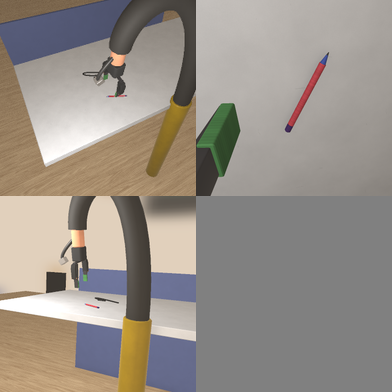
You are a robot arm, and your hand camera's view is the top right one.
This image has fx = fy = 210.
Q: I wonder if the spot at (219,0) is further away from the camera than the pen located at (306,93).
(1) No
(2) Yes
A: 1
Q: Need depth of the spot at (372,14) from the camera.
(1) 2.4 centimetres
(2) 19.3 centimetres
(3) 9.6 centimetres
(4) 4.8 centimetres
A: 2
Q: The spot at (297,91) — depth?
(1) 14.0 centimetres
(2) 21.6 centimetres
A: 2
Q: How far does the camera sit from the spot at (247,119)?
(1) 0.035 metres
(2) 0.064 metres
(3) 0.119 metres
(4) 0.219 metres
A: 4
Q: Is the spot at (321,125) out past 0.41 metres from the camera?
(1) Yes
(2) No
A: 2
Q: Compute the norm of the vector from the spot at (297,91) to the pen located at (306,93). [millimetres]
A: 11 millimetres.
